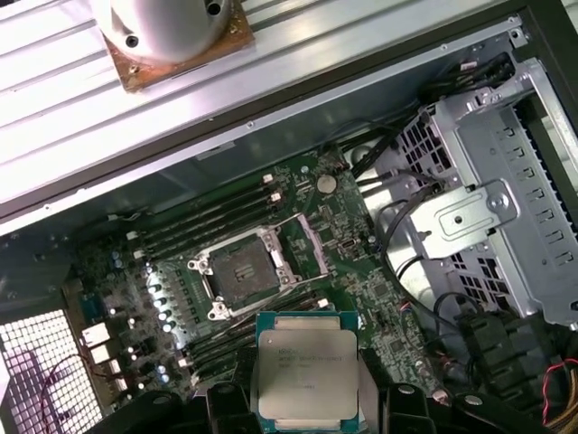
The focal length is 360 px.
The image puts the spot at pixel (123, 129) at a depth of 40.2 centimeters.
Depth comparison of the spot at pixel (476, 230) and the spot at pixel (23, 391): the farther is the spot at pixel (476, 230).
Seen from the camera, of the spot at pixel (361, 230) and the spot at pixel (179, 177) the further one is the spot at pixel (361, 230).
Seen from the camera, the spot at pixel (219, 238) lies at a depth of 37.1 centimeters.
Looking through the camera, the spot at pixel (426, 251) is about 29.3 centimeters away.
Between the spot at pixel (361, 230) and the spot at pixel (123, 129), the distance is 28.7 centimeters.
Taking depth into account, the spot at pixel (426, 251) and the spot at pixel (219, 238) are 20.0 centimeters apart.
